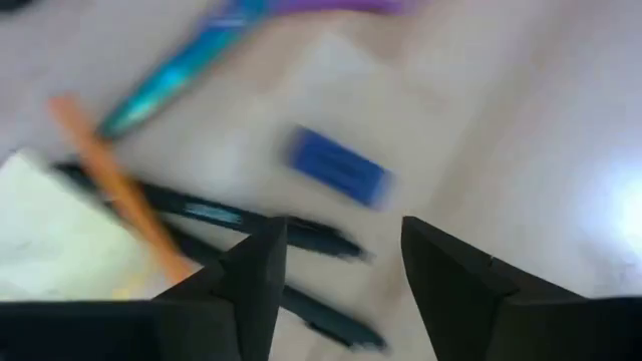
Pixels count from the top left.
would 8 cm of forward travel leave the gripper short of the small blue eraser at (340, 169)
(A) No (B) Yes

A

What planar nudge makes the fingers point straight at the small blue eraser at (340, 169)?

left by 0.1 cm, up by 0.7 cm

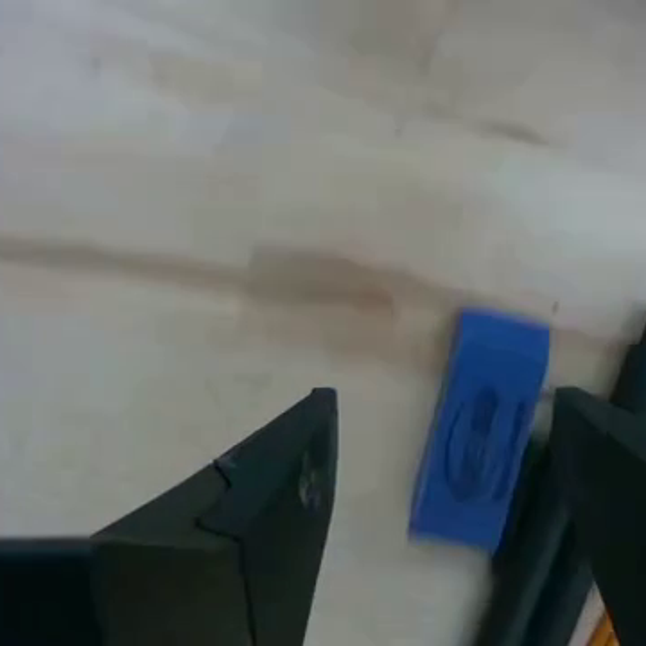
What planar nudge makes the fingers point straight at the small blue eraser at (481, 422)?

right by 0.7 cm, down by 1.1 cm

